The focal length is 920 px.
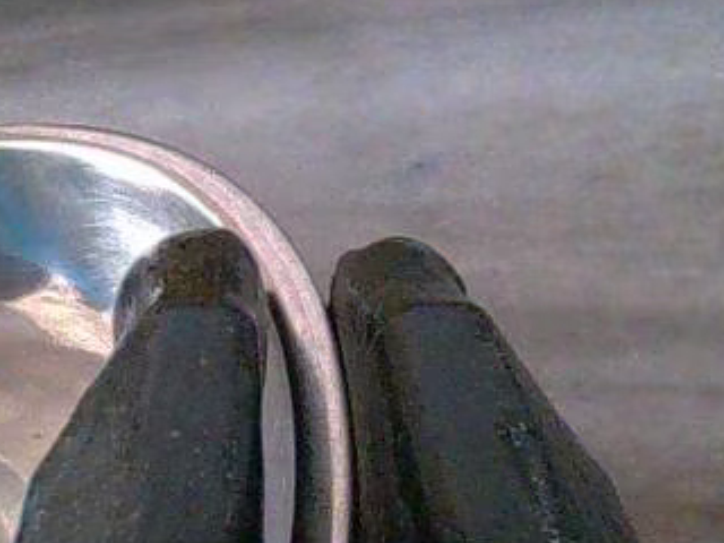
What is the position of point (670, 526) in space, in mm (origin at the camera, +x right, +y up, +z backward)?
(35, -29, -111)

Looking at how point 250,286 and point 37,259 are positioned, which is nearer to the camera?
point 250,286

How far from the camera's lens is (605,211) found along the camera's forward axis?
151mm

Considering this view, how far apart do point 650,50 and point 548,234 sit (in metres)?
0.054

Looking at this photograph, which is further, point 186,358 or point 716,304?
point 716,304

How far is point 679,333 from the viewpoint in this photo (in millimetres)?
131

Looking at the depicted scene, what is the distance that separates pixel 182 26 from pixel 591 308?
0.137m

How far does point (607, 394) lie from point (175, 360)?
0.072 m

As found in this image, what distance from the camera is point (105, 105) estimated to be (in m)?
0.206

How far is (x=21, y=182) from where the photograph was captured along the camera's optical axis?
146mm

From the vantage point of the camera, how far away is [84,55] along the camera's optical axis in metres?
0.226

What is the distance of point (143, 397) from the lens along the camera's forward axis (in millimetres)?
67

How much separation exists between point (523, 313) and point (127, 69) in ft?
0.410

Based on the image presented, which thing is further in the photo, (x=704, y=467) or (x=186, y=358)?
(x=704, y=467)

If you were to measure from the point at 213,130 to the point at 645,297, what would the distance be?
9.4 cm

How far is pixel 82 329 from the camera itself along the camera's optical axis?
0.150 metres

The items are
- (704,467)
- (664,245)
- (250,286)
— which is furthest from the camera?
(664,245)

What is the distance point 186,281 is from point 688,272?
0.264 feet

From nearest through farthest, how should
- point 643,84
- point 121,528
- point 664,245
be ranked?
point 121,528 < point 664,245 < point 643,84

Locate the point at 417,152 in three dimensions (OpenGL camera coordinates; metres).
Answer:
(0.010, 0.022, -0.171)

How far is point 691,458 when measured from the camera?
0.383ft

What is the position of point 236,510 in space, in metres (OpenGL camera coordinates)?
(-0.008, -0.016, -0.061)

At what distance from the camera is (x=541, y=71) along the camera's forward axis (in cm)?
18.3
